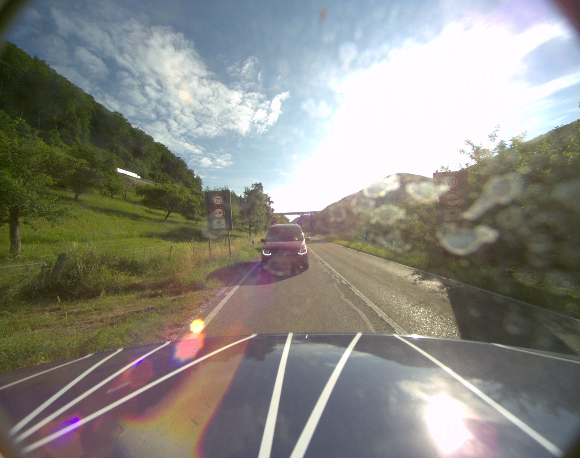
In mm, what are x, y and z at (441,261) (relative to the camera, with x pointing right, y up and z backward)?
(6207, -1269, -8431)

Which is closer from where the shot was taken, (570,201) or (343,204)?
(570,201)

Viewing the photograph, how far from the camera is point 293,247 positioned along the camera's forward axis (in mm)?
7602

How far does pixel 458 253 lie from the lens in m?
8.66

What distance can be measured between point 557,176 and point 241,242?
21340 millimetres

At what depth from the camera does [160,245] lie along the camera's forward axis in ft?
58.4

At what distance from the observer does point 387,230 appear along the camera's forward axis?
19.2 meters

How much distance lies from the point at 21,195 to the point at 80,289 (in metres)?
5.69

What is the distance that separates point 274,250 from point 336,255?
6.12 metres

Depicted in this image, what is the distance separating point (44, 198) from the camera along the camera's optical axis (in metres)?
8.95

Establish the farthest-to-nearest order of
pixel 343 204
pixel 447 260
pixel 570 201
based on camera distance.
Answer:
1. pixel 343 204
2. pixel 447 260
3. pixel 570 201

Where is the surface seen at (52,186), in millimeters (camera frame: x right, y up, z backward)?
(-11602, 2173, -9923)

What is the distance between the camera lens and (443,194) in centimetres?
726

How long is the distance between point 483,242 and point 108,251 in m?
19.7

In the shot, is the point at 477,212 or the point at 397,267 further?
the point at 477,212

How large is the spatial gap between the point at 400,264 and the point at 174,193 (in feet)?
102

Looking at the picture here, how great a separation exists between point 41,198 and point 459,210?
16780mm

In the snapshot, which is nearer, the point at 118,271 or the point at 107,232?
the point at 118,271

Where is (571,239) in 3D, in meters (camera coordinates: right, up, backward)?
(7.18, -0.20, -5.21)

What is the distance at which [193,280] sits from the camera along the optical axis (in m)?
6.39

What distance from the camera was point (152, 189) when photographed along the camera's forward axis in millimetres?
29986

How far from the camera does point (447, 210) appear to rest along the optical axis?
730cm

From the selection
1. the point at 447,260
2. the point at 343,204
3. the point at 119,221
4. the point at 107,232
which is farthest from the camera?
the point at 343,204
